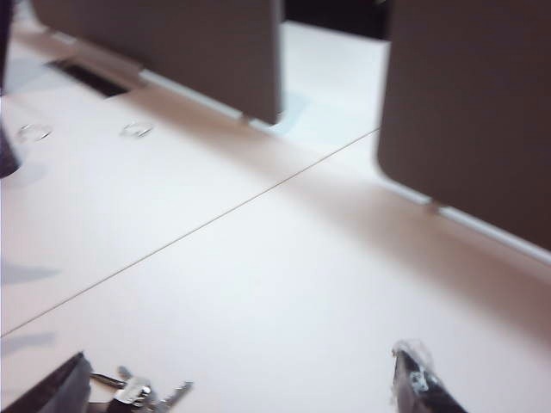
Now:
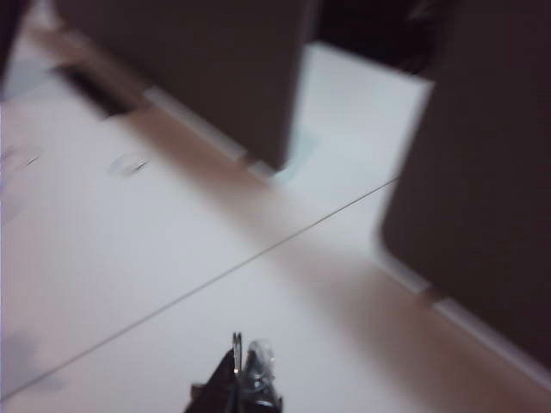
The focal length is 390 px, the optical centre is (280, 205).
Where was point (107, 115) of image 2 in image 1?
[106, 96]
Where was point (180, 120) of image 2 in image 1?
[176, 93]
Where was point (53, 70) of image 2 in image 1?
[47, 66]
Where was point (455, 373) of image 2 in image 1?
[459, 260]
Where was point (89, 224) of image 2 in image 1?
[107, 182]
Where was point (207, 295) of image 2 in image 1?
[226, 225]
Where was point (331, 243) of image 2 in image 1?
[333, 175]
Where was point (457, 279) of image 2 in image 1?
[452, 182]
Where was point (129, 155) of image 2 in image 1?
[134, 125]
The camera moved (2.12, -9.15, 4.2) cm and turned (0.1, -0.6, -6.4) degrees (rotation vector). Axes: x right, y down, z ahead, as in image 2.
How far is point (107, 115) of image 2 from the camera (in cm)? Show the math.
Match in image 1: (106, 96)
Lens distortion: small
Corrected for the turn = (106, 96) rotated by (-0.1, 0.6, 6.4) degrees = (124, 79)
Parallax in y = 79 − 115 = -36 px
Pixels from centre = 79 − 205 = -126 px
Depth = (focal length × move down − pixels from centre × move ahead) ÷ parallax = (390 × (-9.15) − (-126) × 4.2) ÷ (-36) = (-3568.5 − (-529.2)) ÷ (-36) = -3039.3 ÷ (-36) = 84.4 cm
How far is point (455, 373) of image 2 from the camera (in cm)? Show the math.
Match in image 1: (459, 260)
Lens distortion: small
Corrected for the turn = (459, 260) rotated by (-0.1, 0.6, 6.4) degrees = (457, 281)
Parallax in y = 281 − 373 = -92 px
Pixels from centre = 281 − 205 = 76 px
Depth = (focal length × move down − pixels from centre × move ahead) ÷ parallax = (390 × (-9.15) − 76 × 4.2) ÷ (-92) = (-3568.5 − 319.2) ÷ (-92) = -3887.7 ÷ (-92) = 42.3 cm
